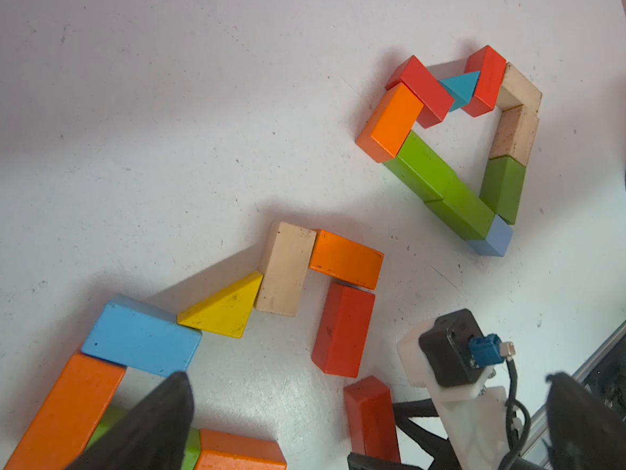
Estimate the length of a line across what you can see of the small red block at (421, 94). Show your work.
Real size ≈ 6.2 cm
Endpoints: (397, 68), (443, 118)
Size in pixels = sqrt((443 - 397)^2 + (118 - 68)^2) = 68 px
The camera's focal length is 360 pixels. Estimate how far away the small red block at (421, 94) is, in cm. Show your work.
Depth = focal length * real size / size in pixels = 360 * 6.2 / 68 = 32.8 cm
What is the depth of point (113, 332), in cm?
20.9
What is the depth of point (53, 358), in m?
0.218
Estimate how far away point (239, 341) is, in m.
0.267
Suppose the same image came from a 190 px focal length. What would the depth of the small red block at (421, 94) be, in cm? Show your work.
Depth = focal length * real size / size in pixels = 190 * 6.2 / 68 = 17.3 cm
